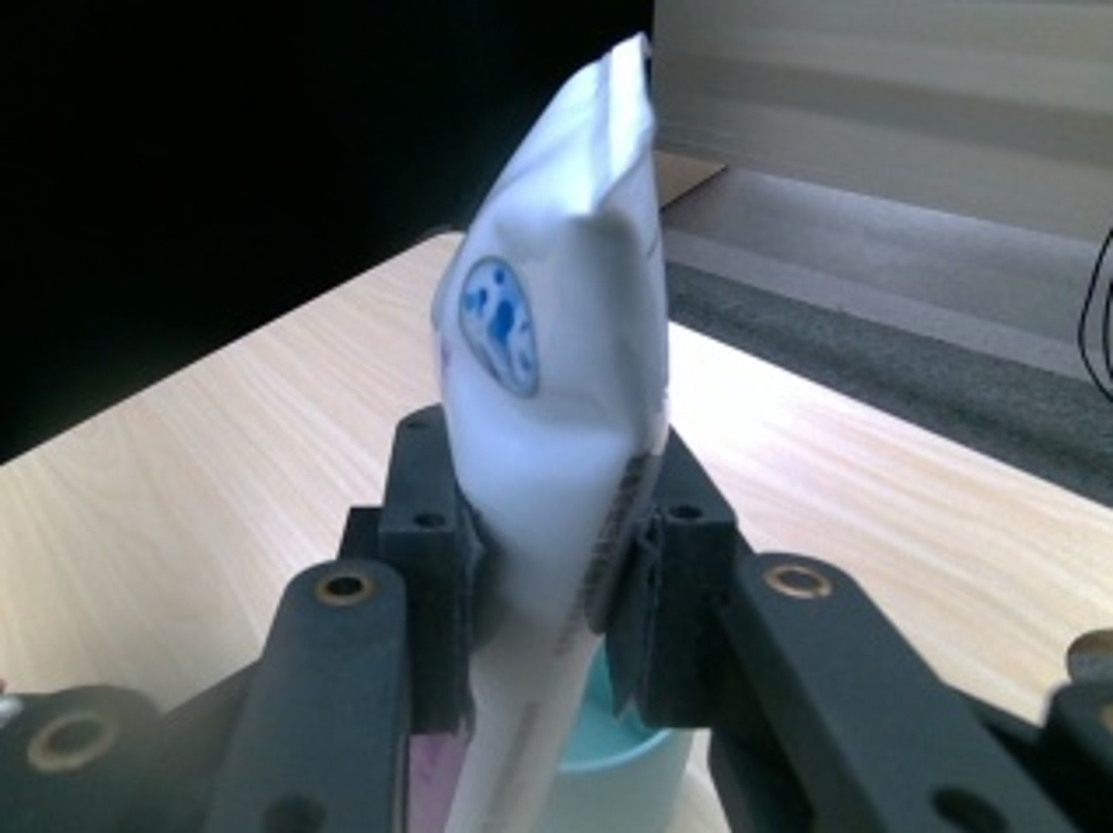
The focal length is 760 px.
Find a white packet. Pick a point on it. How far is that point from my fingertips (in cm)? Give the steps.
Where the fingertips would meet: pixel (517, 463), depth ≈ 11.2 cm
White packet: pixel (547, 306), depth ≈ 7.0 cm
Ahead = object depth - fingertip depth = 7.0 - 11.2 = -4.2 cm
Right of the fingertips ≈ -0.1 cm
Down from the fingertips ≈ -1.7 cm
Distance = √(ahead² + right² + down²) = √((-4.2)² + (-0.1)² + (-1.7)²) = 4.5 cm
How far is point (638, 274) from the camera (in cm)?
6.7
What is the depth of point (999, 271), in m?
1.460
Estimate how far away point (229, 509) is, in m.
0.462
